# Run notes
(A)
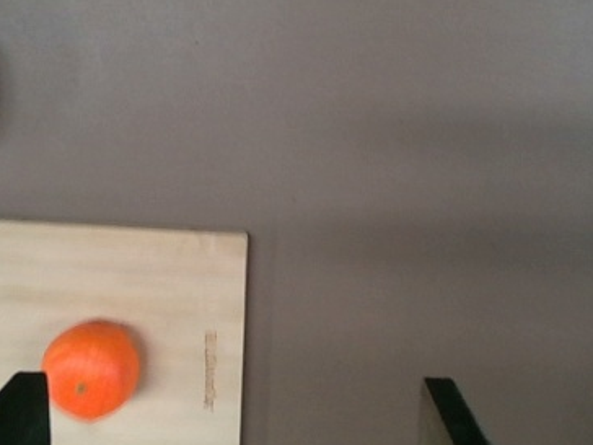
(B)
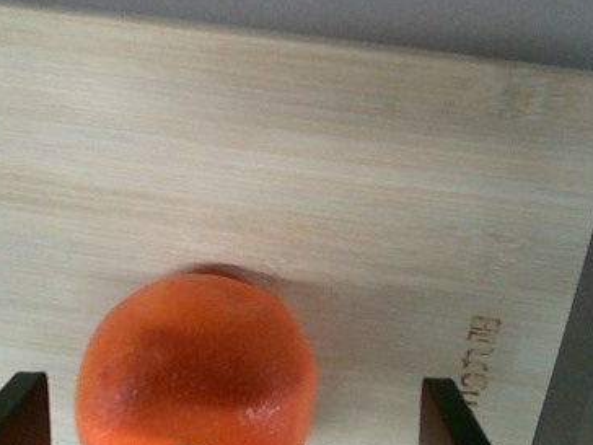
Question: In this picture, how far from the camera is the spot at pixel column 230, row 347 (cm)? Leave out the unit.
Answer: 18.1

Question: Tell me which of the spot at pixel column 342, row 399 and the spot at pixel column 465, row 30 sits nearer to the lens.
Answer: spot at pixel column 465, row 30

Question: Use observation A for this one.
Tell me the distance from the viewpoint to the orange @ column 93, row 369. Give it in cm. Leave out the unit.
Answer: 47.9

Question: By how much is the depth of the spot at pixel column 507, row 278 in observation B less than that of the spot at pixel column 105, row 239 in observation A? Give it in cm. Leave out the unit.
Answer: 29.4

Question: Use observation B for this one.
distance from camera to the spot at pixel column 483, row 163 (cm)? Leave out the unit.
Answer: 20.1

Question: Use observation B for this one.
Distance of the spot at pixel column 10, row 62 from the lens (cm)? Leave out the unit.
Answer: 19.6

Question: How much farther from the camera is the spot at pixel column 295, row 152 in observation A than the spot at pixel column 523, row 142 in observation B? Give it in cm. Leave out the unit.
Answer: 30.6

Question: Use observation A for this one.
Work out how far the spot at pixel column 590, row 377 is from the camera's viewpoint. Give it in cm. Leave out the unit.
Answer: 55.2

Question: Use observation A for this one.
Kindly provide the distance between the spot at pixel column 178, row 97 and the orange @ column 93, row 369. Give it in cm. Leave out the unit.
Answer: 21.8

